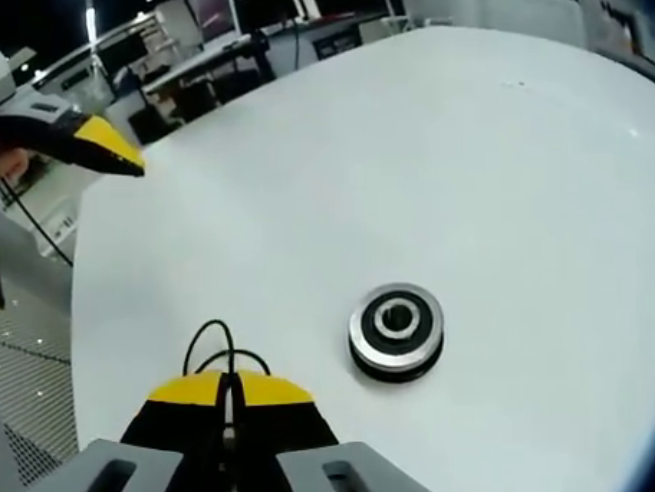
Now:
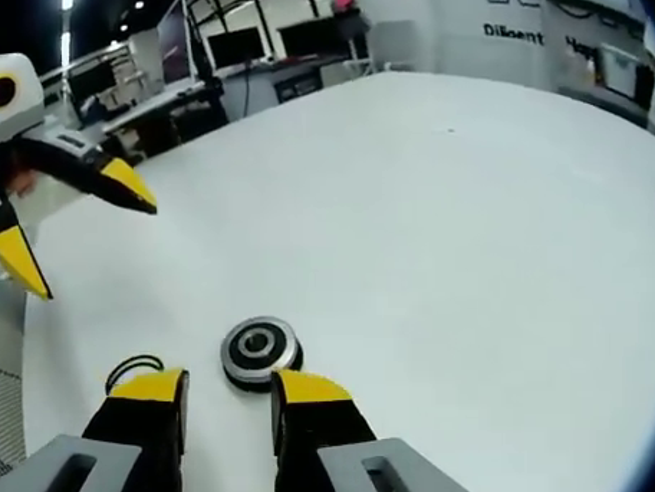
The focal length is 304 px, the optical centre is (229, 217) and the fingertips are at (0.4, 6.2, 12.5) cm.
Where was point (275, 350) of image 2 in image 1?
[416, 327]
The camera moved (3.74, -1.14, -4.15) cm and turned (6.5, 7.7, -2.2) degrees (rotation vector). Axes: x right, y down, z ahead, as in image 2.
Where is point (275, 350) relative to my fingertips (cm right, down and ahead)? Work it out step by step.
Match in image 1: (416, 327)
Lens distortion: too large to triangulate
Depth by eye ≈ 14.5 cm
Right of the camera ≈ 2.3 cm
Down from the camera ≈ 6.8 cm
From the fingertips = (right, down, depth) − fingertips = (2.3, 6.8, 14.5) − (0.4, 6.2, 12.5) = (1.9, 0.6, 2.0) cm
Between the fingers? no
